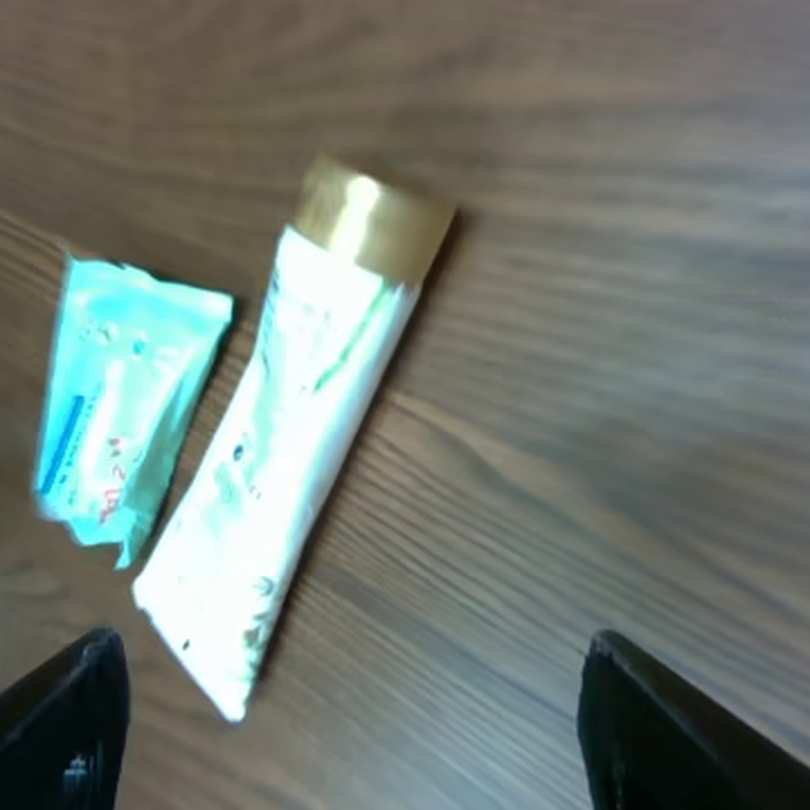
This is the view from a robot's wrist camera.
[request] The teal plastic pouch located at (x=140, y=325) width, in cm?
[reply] Around 6.1 cm across.
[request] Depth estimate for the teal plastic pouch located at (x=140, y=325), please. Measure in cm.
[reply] The teal plastic pouch located at (x=140, y=325) sits about 29.4 cm away.
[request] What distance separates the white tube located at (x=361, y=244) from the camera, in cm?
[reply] Roughly 21.8 cm.
